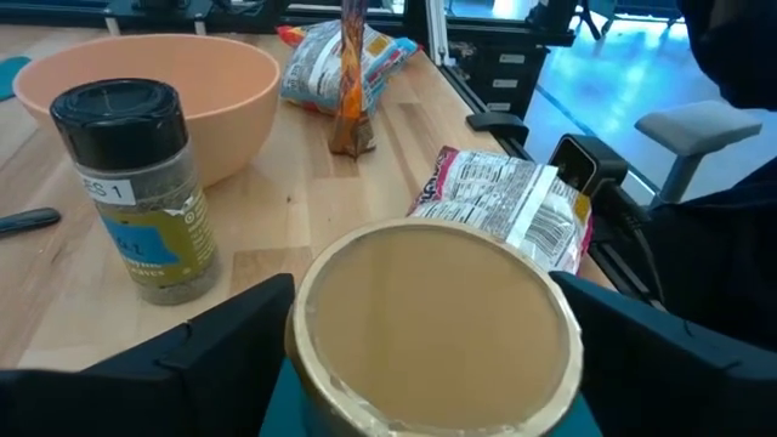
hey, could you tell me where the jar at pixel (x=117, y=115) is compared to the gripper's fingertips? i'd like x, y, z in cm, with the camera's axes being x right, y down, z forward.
-11.2, -5.9, 3.5
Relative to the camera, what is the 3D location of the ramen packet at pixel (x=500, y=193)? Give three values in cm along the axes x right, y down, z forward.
6.4, -1.7, 22.8
